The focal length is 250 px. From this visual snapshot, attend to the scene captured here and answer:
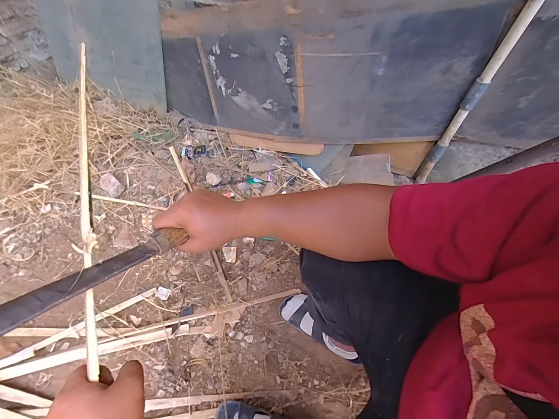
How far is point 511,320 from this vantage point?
0.204 m

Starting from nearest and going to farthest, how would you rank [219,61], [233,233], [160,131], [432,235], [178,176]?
[432,235] < [233,233] < [219,61] < [178,176] < [160,131]

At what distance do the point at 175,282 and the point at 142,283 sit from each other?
4.10 inches

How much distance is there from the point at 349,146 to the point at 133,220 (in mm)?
876

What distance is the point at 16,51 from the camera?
4.273 feet

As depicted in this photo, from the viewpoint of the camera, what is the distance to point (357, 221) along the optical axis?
0.356 m

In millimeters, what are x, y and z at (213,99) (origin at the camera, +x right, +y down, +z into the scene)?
(-282, -472, 1067)

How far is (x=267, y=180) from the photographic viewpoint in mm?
1023

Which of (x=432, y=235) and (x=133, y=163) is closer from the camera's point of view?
(x=432, y=235)

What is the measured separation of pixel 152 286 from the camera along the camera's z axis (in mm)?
814

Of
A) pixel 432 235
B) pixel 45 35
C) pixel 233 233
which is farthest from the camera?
pixel 45 35

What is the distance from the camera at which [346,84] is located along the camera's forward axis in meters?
0.783

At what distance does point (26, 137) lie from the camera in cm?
102.9

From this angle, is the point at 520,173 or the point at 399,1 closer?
the point at 520,173

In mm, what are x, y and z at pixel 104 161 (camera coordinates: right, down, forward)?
(-767, -210, 1091)

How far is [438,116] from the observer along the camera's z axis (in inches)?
32.10

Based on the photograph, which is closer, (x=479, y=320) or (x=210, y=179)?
(x=479, y=320)

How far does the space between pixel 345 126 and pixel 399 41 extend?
10.80 inches

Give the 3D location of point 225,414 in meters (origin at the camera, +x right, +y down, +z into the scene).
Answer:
(-0.125, 0.475, 0.573)

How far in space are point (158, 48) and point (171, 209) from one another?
1073mm

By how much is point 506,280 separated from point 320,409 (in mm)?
616

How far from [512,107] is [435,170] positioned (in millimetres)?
290

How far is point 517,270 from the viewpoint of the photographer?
21.6cm
